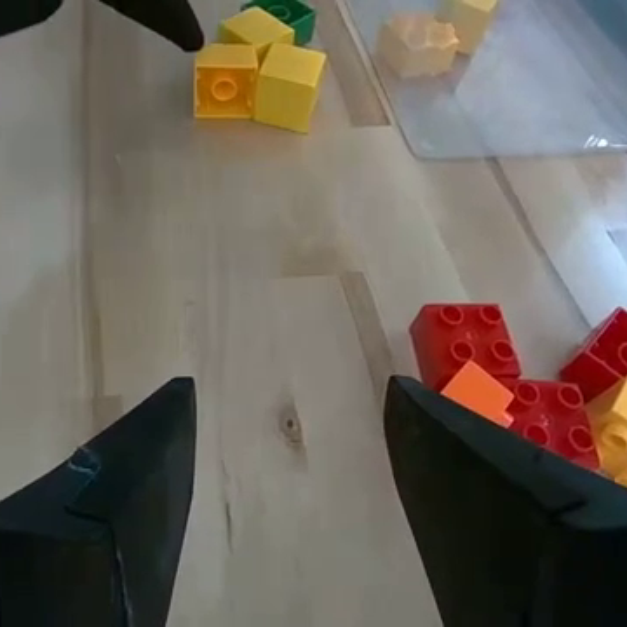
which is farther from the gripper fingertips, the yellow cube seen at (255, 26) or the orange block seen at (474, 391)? The yellow cube.
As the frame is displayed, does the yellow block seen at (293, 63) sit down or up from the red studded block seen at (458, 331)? Up.
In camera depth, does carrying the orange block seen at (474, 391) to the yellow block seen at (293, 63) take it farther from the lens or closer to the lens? Farther.
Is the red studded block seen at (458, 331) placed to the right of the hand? Yes.
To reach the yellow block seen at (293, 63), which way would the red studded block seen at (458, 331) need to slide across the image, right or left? Left.
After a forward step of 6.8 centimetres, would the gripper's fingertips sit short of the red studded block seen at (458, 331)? Yes.
